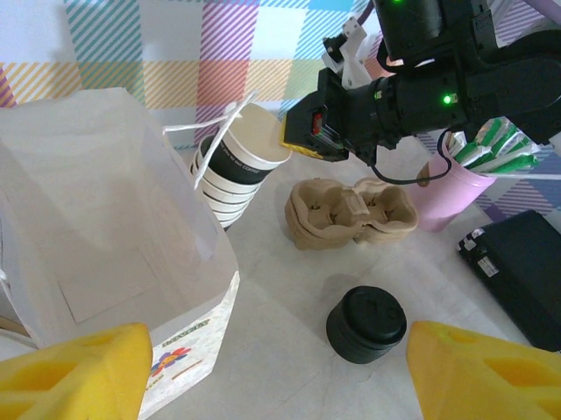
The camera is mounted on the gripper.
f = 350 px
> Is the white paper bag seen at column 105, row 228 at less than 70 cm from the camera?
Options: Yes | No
Yes
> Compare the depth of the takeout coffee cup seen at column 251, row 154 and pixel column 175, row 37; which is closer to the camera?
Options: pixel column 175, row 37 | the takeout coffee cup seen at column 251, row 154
the takeout coffee cup seen at column 251, row 154
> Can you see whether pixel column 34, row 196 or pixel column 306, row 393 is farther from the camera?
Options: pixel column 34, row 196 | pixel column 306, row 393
pixel column 306, row 393
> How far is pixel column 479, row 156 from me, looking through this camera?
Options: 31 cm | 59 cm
59 cm
